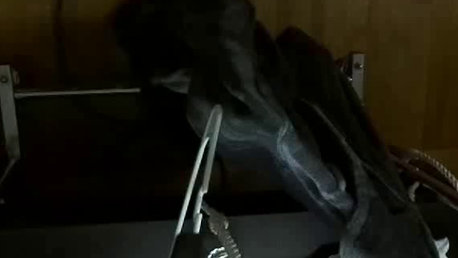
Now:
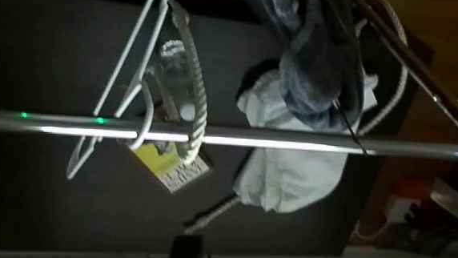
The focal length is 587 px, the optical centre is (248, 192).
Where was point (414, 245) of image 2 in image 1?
out of view
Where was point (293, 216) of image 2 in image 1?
out of view
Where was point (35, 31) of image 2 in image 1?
out of view
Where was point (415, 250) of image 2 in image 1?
out of view
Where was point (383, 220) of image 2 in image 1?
out of view
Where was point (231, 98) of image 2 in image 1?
out of view
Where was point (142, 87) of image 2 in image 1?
out of view
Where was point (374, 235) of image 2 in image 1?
out of view
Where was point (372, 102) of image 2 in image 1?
out of view
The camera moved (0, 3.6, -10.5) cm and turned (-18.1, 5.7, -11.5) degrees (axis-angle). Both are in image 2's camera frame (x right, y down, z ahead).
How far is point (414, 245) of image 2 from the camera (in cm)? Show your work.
In image 1: out of view, so can't triangulate
Depth by eye ≈ 211.4 cm
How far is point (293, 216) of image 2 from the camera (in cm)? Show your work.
In image 1: out of view, so can't triangulate
Depth by eye ≈ 136.0 cm
